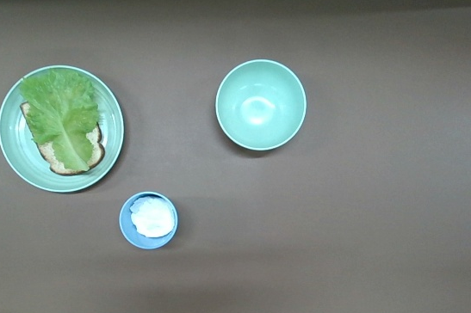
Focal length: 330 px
In the real world, how wide is the pale green bowl at pixel <261, 97>? (Unit: centimeters) Answer in JSON. -> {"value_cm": 13.6}
